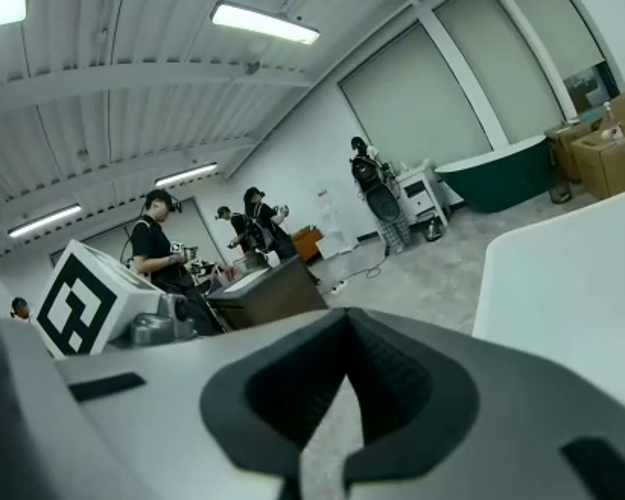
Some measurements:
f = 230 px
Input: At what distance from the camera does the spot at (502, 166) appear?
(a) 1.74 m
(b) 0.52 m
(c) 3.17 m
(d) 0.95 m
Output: a
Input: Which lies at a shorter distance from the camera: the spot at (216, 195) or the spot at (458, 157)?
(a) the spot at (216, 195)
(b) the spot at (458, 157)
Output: b
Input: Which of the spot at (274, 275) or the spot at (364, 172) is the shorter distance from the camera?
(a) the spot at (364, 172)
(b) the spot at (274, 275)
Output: b
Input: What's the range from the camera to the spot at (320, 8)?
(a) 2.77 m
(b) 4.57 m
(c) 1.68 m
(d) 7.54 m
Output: c
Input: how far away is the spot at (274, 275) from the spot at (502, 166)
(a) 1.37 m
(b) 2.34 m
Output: b
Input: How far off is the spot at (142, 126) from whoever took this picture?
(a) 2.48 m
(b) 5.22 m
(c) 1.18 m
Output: a
